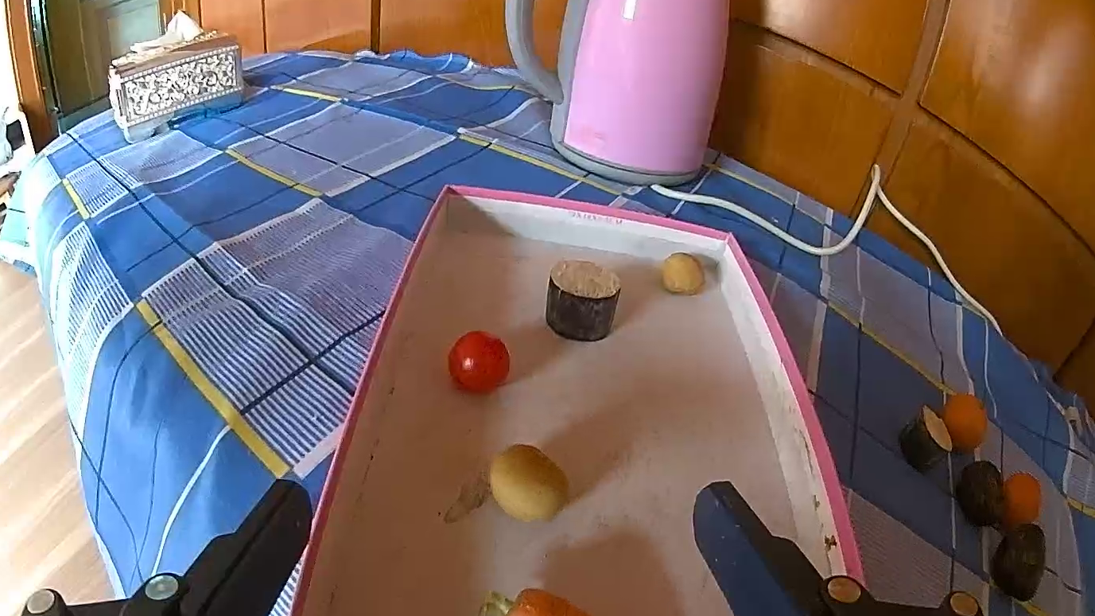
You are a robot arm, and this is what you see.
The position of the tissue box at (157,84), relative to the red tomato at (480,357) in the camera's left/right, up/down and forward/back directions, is 0.377m left, 0.296m up and 0.197m forward.
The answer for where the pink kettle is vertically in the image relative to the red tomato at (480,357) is up.
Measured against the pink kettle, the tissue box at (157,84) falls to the left in the image.
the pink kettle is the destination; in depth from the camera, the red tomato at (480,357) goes farther
